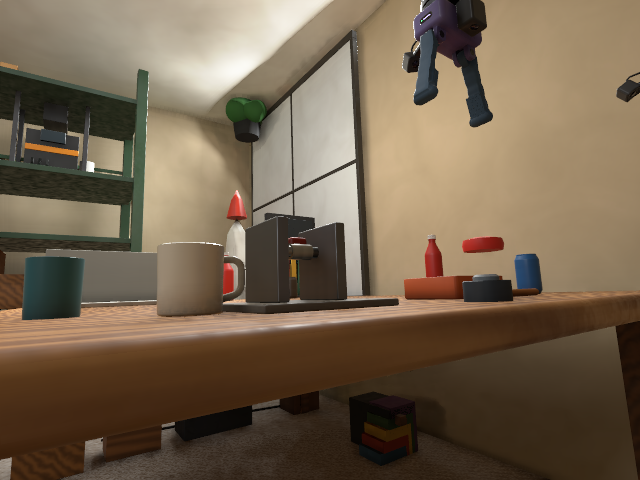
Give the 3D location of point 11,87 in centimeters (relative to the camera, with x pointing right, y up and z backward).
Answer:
(-206.1, 101.9, -241.2)

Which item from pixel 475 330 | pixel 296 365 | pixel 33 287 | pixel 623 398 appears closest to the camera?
pixel 296 365

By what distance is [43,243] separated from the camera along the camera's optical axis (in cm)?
239.6

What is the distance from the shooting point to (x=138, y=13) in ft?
8.069

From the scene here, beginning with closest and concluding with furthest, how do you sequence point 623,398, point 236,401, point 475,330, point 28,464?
1. point 236,401
2. point 475,330
3. point 623,398
4. point 28,464

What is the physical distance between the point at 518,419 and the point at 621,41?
155.8 cm

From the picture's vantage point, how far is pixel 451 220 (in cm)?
190.5

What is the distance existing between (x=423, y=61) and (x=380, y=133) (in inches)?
79.93

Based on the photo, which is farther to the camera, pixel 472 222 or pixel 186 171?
pixel 186 171

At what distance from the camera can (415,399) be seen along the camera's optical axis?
6.670 ft

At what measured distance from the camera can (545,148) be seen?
5.056 feet

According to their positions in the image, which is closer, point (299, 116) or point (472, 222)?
point (472, 222)

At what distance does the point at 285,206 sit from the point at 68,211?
1875 mm

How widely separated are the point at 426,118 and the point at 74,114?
103.17 inches

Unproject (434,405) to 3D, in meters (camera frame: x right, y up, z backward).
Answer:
(0.611, -0.884, -1.927)

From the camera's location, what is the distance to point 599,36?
1.402m

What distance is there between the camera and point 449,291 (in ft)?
2.688

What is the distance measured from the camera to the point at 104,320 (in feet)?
1.429

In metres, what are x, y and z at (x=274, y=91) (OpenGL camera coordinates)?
(-0.436, 1.422, -3.458)

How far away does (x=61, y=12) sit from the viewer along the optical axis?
7.969 ft

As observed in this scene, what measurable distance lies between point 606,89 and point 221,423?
2.435 meters

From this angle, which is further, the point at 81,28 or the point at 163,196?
the point at 163,196

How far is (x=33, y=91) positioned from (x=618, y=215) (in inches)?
133.31
